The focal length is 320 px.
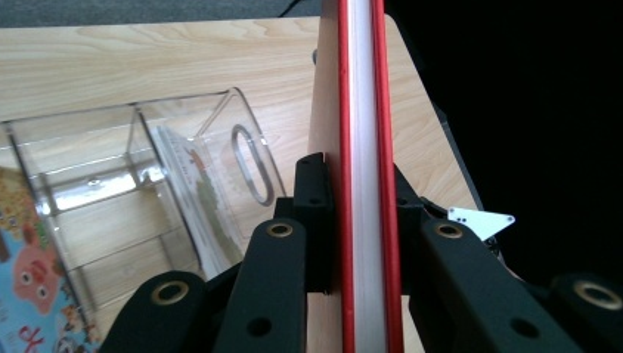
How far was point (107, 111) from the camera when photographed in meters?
0.243

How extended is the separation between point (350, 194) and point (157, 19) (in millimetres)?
1303

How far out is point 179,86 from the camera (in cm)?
40.4

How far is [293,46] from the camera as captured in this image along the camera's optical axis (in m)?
0.523

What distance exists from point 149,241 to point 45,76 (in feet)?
0.665

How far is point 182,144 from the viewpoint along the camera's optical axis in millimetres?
306

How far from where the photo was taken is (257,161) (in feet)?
0.934

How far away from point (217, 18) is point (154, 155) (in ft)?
3.948

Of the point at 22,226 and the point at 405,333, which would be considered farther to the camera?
the point at 405,333

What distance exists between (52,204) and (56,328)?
0.123m

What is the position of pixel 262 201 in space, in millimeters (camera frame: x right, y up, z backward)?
(-47, -24, -305)

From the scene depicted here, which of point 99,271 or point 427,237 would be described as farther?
point 99,271

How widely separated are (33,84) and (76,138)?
0.067 meters

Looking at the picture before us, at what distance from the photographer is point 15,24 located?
899 millimetres

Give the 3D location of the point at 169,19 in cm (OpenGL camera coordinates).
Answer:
(-51.2, 56.3, -114.2)

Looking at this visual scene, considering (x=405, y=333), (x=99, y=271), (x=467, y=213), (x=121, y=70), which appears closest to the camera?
(x=99, y=271)

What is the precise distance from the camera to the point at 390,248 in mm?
72

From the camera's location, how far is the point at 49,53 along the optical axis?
0.336 metres

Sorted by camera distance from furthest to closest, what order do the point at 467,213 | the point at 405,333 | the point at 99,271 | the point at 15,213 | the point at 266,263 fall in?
the point at 405,333 > the point at 467,213 > the point at 99,271 > the point at 15,213 > the point at 266,263

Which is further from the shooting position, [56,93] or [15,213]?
[56,93]

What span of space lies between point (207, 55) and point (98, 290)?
0.311 metres

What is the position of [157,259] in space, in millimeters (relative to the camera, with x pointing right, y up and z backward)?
(-166, -89, -343)

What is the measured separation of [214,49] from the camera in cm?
44.4
